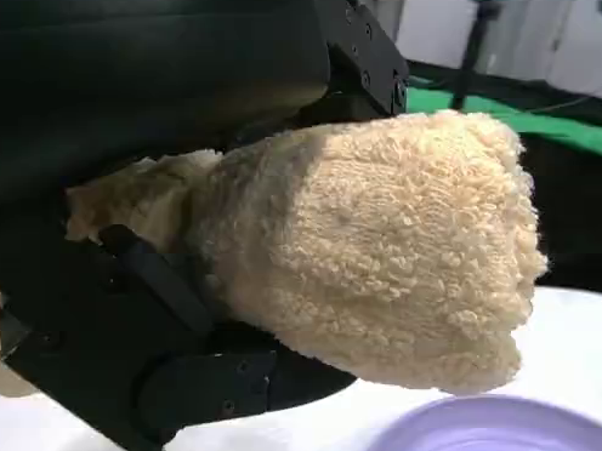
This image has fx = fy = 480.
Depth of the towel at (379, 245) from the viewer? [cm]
Approximately 8.2 centimeters.
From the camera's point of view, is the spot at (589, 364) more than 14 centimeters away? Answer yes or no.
Yes
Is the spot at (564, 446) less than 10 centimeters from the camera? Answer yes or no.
No
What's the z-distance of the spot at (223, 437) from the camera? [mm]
Somewhere near 252 millimeters.
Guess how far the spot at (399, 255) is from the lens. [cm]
Approximately 8.1 centimeters.
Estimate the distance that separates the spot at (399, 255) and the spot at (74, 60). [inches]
Straight line: 2.2 inches.
